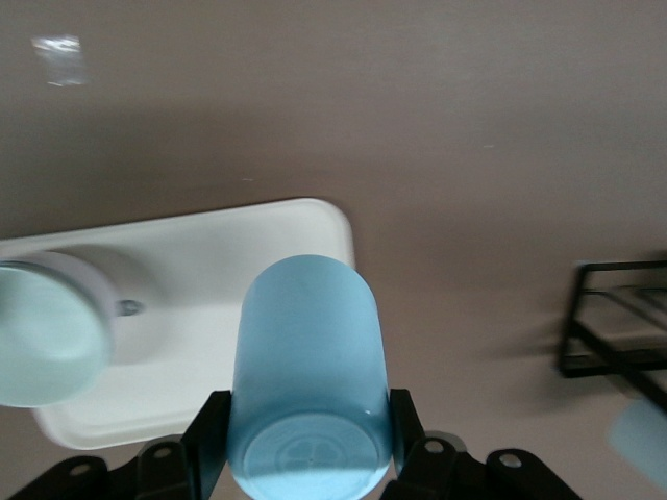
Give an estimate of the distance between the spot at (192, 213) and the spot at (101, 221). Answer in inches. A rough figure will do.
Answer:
3
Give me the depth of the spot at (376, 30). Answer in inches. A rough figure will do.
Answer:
12
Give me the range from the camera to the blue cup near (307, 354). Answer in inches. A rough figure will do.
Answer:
6
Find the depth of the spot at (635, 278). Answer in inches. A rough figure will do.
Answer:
16
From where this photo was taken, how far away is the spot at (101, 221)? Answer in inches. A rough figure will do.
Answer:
13
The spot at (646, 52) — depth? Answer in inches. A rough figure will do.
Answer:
13
